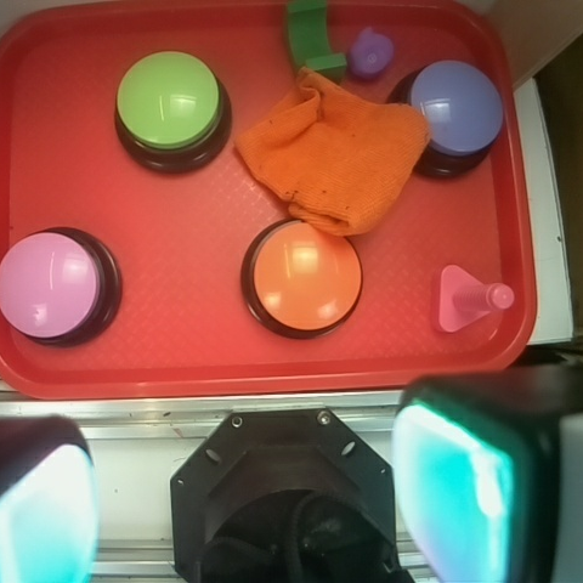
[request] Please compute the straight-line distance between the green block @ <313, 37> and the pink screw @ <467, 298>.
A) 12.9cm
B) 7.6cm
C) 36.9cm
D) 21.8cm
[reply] D) 21.8cm
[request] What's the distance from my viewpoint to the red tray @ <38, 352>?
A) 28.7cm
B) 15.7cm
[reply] A) 28.7cm
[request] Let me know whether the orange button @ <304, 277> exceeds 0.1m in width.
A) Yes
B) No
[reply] B) No
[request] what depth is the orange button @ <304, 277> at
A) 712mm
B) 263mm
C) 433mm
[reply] B) 263mm
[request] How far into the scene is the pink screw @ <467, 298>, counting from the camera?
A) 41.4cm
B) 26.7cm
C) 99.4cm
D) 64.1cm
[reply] B) 26.7cm
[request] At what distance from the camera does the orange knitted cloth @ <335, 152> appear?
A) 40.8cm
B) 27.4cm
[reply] B) 27.4cm
